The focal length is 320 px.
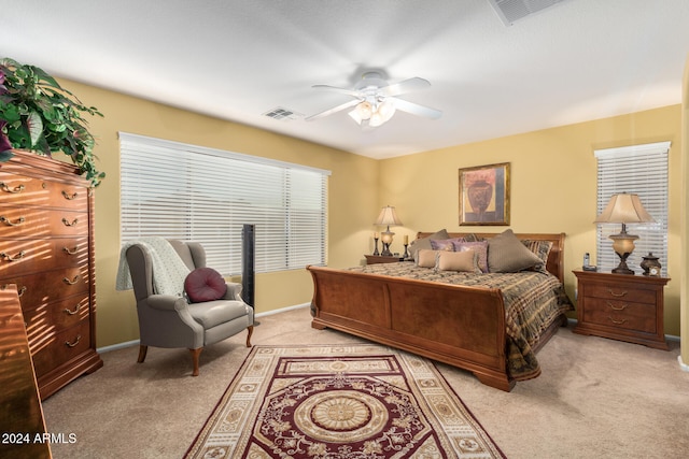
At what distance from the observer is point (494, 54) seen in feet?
8.20

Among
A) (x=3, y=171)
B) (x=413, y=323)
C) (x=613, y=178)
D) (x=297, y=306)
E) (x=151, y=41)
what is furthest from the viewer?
(x=297, y=306)

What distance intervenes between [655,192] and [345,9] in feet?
12.8

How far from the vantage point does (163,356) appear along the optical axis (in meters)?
3.03

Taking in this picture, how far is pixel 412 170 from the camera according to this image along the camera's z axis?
5.68m

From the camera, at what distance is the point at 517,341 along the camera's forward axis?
2391mm

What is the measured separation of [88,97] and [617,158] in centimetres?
572

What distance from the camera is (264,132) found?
4.45m

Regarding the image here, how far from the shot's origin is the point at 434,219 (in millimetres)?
5383

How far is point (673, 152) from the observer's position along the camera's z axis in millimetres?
3490

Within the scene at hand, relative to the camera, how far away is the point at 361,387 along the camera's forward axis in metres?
2.43

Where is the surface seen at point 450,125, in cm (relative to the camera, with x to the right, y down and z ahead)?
(137, -135, 418)

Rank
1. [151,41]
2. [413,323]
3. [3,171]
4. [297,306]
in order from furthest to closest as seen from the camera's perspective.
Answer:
[297,306] > [413,323] > [151,41] > [3,171]

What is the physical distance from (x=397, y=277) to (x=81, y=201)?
2.75 metres

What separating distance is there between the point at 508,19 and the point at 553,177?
2847 mm

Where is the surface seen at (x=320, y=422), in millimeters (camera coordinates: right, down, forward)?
(-150, 1200, 2002)

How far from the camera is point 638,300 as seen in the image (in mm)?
3305

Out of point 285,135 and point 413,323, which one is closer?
point 413,323

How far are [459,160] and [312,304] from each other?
319 cm

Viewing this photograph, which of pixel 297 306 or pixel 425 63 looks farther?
pixel 297 306

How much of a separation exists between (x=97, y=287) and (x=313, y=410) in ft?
8.06

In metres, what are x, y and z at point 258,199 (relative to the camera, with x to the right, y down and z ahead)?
(-1.18, -0.41, 4.44)

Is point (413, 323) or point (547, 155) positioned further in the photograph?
point (547, 155)
